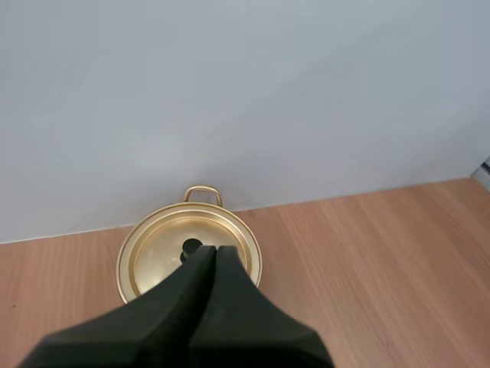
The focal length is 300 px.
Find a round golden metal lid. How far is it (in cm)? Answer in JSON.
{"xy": [150, 254], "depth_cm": 35.9}
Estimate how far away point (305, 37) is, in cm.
31.0
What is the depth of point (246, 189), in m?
0.477
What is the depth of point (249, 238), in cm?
39.2
